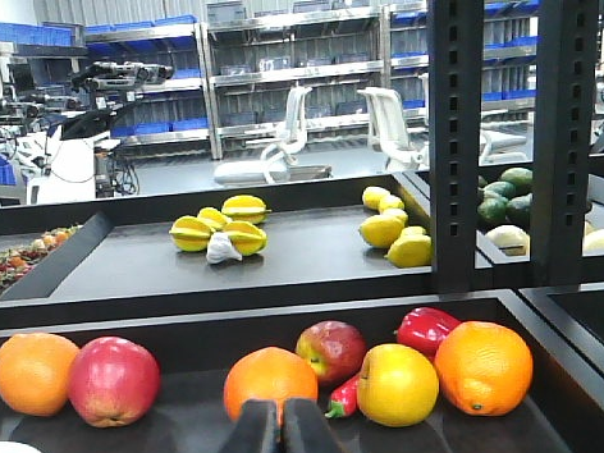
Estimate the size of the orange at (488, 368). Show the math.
Actual size ≈ 9.1 cm
Edge pixels: (437, 368), (532, 368)
Apparent size = 532 - 437 = 95 px
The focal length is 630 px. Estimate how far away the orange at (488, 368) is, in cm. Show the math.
Distance = focal length × actual size / apparent size = 630 × 9.1 / 95 = 60.3 cm
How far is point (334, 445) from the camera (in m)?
0.097
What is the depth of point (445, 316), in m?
0.749
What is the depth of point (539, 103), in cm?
76.4
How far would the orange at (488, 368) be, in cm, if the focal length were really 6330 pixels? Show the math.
Distance = focal length × actual size / apparent size = 6330 × 9.1 / 95 = 606.3 cm
